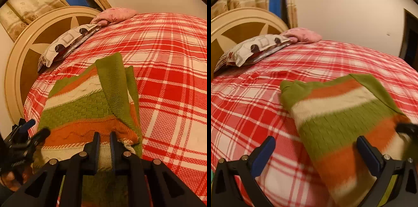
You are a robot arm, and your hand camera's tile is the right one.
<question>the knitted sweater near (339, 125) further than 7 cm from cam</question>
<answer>yep</answer>
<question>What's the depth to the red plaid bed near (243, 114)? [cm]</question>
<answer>18.6</answer>
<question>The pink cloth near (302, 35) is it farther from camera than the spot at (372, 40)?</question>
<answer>nope</answer>
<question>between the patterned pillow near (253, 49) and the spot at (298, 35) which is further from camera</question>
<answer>spot at (298, 35)</answer>
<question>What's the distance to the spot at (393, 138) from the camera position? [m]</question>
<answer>0.103</answer>
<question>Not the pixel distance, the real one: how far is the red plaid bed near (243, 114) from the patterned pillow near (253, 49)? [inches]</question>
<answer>16.1</answer>
